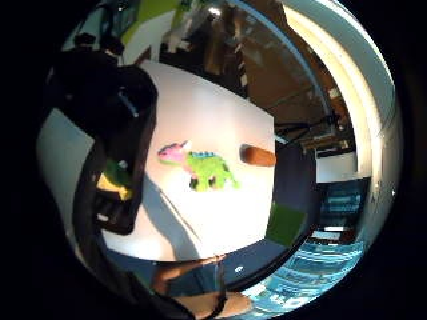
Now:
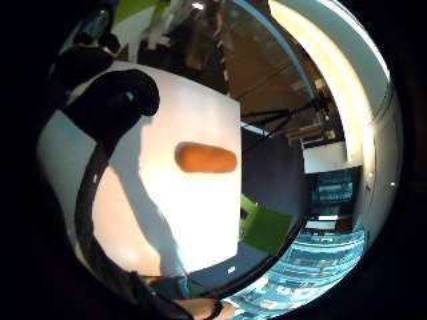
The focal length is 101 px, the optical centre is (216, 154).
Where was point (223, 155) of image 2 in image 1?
[268, 157]
